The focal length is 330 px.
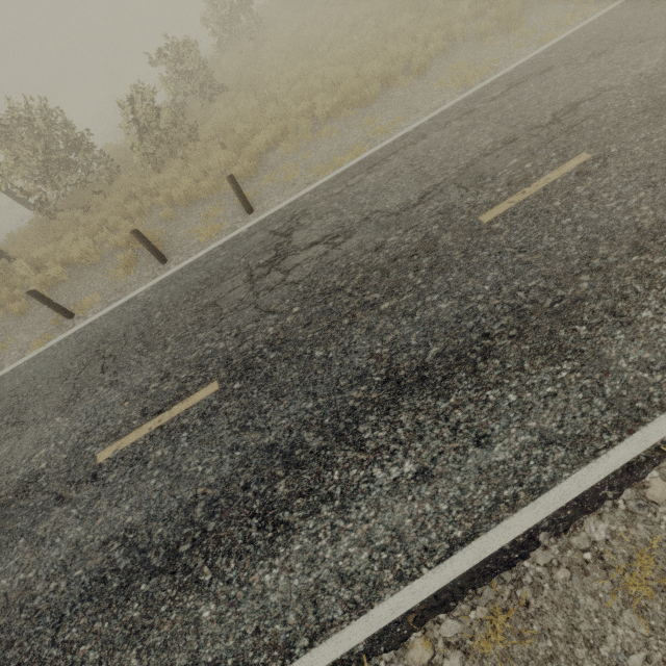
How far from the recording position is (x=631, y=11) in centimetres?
775

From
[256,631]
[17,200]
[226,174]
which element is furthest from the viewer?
[17,200]

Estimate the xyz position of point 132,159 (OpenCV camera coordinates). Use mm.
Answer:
(-6913, -5980, 11492)

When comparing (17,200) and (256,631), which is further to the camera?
(17,200)

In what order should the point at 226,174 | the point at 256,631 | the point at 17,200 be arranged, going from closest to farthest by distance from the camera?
1. the point at 256,631
2. the point at 226,174
3. the point at 17,200

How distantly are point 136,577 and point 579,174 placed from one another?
8873mm

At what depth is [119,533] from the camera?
459cm

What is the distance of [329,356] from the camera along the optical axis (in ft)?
16.7

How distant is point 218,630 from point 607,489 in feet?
14.8

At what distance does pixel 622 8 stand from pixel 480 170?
253 inches

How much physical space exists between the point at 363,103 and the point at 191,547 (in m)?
10.9

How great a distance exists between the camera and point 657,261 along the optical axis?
4.48m

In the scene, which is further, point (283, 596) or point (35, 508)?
point (35, 508)

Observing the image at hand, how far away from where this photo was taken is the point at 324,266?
242 inches

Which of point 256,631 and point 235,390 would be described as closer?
point 256,631

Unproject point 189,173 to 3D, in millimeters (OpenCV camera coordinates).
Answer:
(-4418, -4932, 10281)

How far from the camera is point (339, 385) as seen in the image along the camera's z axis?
15.8ft

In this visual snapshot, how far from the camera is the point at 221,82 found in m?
13.2

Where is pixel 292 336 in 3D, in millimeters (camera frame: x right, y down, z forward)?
(-660, 60, 5488)

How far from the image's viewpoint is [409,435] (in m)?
4.22

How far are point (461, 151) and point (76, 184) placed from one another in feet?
37.8

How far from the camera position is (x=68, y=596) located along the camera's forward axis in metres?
4.35

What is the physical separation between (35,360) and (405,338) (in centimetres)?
795
